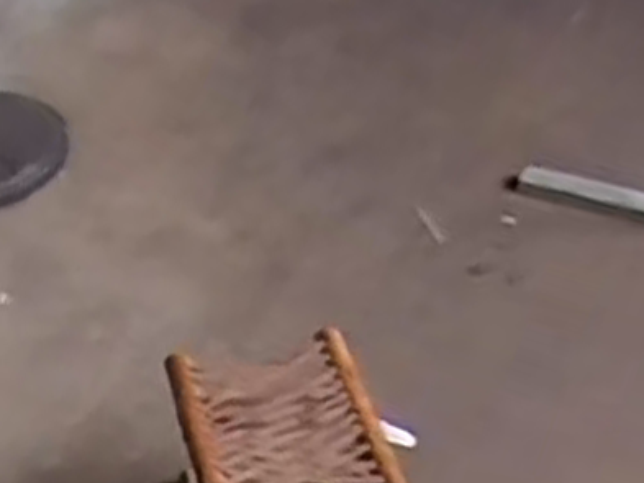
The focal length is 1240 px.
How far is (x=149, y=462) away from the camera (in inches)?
74.37

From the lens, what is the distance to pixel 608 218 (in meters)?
2.331

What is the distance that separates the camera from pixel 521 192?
256.3 cm

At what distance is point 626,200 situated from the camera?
2.370 meters

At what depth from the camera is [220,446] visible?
1.564 metres

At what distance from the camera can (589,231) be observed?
232.6 centimetres

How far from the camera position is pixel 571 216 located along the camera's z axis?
7.770ft

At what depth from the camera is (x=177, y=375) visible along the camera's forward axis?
1.652 metres
